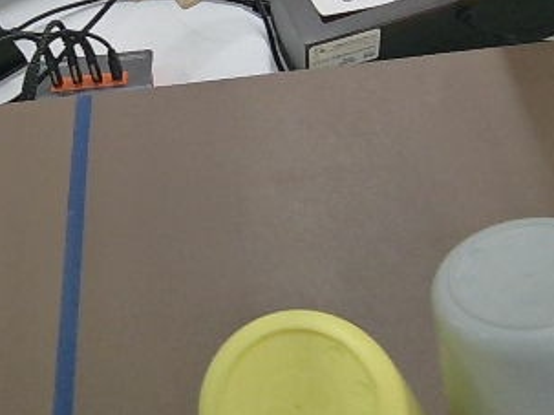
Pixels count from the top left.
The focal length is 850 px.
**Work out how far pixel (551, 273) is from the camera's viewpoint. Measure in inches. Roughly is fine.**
10 in

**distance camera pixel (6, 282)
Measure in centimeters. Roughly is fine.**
44 cm

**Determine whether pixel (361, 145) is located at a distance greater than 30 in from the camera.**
no

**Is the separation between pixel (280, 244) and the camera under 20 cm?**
no

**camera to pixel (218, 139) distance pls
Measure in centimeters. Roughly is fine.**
48 cm

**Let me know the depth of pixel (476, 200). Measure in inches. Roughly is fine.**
18 in

